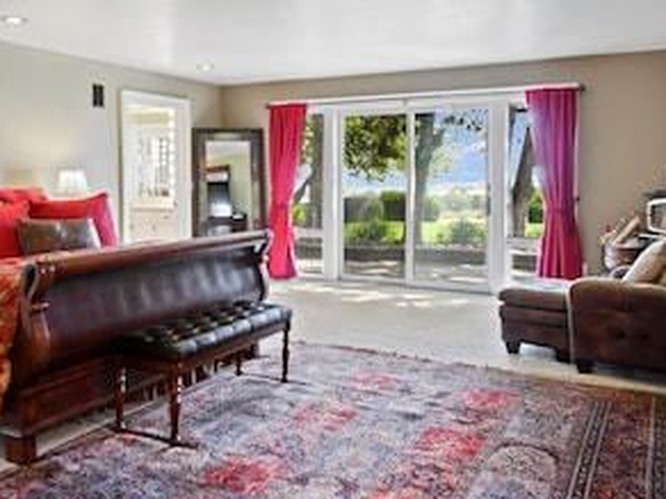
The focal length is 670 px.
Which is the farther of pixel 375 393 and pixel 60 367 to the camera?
pixel 375 393

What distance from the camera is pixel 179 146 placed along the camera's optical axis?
772 cm

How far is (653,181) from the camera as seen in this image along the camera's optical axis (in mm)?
6557

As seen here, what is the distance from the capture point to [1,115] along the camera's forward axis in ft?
17.4

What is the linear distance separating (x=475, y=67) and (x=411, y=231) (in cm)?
190

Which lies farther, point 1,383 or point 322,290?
point 322,290

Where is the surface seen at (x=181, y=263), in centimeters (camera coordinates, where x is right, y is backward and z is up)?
(-92, -394, -7)

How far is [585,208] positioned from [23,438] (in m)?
5.66

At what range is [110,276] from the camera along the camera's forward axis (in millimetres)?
3357

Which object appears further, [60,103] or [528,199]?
[528,199]

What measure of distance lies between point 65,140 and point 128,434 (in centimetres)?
363

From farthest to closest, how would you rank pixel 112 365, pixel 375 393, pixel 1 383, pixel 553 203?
1. pixel 553 203
2. pixel 375 393
3. pixel 112 365
4. pixel 1 383

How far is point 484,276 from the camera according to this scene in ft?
24.3

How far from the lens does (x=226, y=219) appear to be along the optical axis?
8.03 metres

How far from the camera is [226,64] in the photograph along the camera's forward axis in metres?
6.66

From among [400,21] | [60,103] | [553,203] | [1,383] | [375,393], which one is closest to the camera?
[1,383]

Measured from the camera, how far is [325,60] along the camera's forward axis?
21.4 ft

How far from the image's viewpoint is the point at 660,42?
601 cm

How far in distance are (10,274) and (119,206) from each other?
3.65 m

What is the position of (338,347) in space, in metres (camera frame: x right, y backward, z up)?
(0.02, -4.91, -0.70)

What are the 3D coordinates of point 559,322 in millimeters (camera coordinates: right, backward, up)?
(1486, -4666, -471)

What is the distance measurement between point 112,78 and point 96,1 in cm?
240

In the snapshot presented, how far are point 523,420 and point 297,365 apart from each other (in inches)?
58.9
